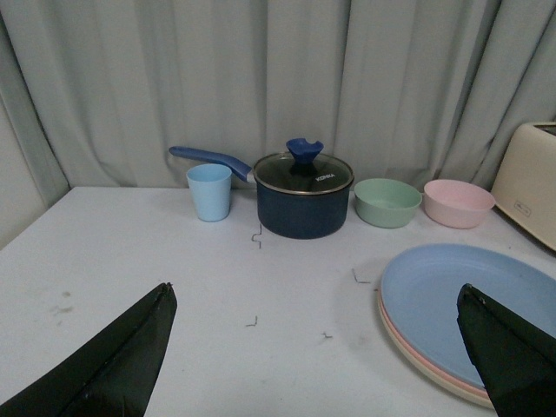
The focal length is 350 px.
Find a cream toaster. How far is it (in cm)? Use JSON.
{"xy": [524, 188], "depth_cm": 58.3}
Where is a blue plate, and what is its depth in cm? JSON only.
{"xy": [423, 280], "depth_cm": 46.5}
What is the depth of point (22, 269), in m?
0.50
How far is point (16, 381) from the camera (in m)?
0.35
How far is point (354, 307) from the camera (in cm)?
44.1
